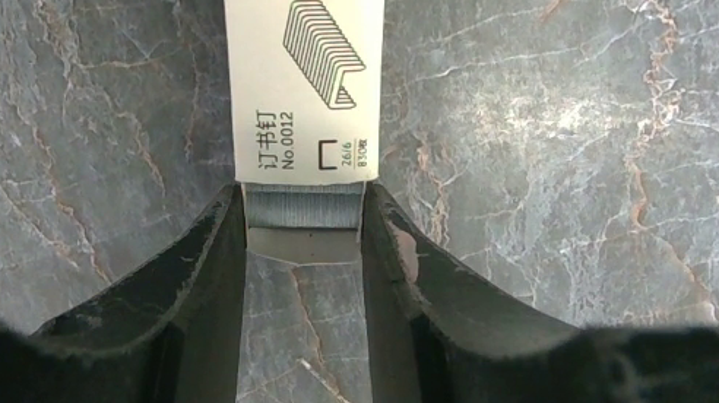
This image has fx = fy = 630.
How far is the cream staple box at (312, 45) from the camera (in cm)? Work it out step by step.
Real size ≈ 2.9 cm
Endpoints: (228, 45), (382, 45)
Size in the image = 382 − 228 = 154 px
Distance from the camera = focal length × real size ÷ size in the image = 630 × 2.9 ÷ 154 = 11.9 cm
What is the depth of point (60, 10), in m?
0.144
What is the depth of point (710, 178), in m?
0.143
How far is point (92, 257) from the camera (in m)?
0.163
